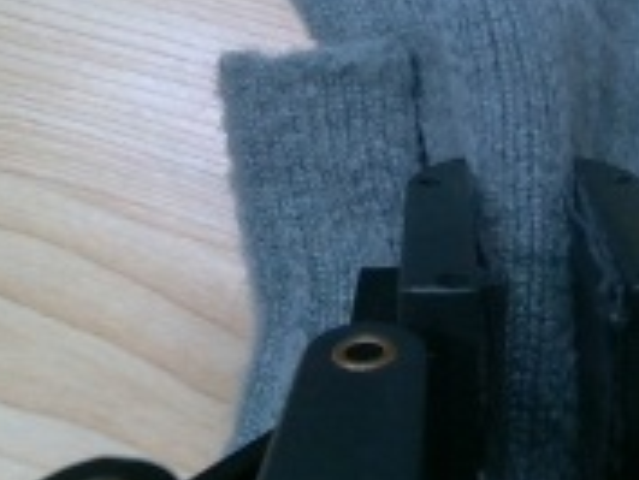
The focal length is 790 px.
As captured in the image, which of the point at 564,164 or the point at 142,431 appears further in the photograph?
the point at 142,431

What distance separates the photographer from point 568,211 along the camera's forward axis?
0.315 feet

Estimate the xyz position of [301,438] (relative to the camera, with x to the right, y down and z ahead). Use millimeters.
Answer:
(-1, 15, 61)

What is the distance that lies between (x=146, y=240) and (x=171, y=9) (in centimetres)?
6.3

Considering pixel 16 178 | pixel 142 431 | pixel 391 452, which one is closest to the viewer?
pixel 391 452

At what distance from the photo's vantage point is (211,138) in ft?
0.604

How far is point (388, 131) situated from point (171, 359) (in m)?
0.067

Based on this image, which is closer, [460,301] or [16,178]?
[460,301]

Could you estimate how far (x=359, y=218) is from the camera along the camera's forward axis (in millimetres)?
129

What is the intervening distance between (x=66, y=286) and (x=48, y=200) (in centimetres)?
2.2

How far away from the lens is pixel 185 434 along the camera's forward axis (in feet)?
0.522

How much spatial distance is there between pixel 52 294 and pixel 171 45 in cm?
6.5

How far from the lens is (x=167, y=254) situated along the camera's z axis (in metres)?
0.175

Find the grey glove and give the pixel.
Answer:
(503, 9)

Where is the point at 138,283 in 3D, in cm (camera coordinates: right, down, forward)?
(-3.7, 0.9, 17.4)

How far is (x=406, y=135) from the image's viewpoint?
132 millimetres

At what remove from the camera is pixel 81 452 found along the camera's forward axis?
0.162 m

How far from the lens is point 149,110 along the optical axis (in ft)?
0.626
